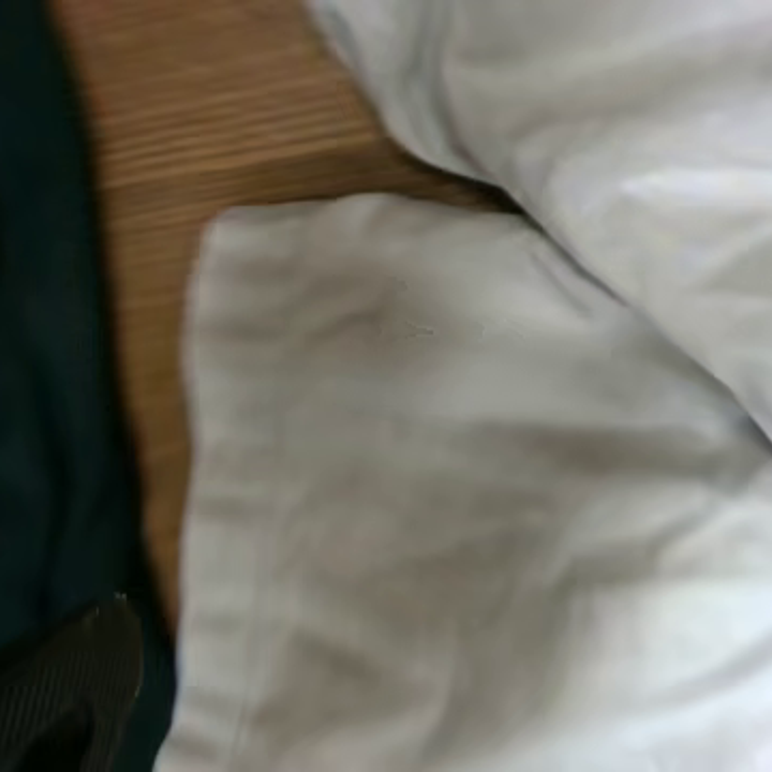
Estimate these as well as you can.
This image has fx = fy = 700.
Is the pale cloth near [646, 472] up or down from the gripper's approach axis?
down
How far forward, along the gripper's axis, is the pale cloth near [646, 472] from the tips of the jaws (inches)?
4.4
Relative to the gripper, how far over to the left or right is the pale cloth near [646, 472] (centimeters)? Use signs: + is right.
5.3
